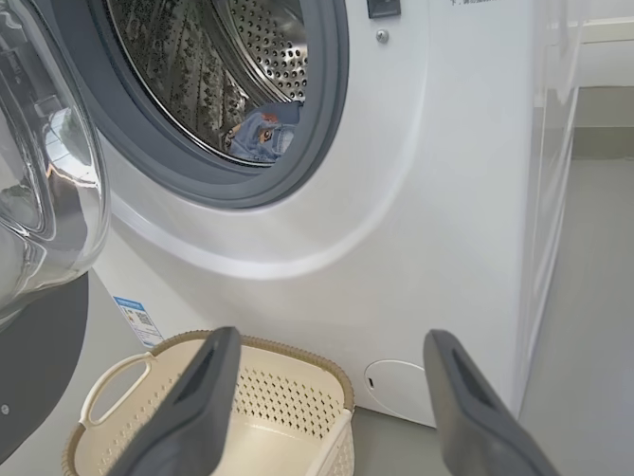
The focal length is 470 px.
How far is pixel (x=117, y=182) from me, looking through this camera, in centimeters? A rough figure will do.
Somewhere near 53cm.
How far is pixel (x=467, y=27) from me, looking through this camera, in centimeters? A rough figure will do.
Somewhere near 27cm.
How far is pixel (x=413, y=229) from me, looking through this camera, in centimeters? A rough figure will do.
Somewhere near 36cm.
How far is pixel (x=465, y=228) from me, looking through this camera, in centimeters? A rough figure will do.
Somewhere near 33cm.
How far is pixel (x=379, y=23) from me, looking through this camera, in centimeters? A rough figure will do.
Somewhere near 31cm.
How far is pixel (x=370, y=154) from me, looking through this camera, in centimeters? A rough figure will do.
Somewhere near 37cm.
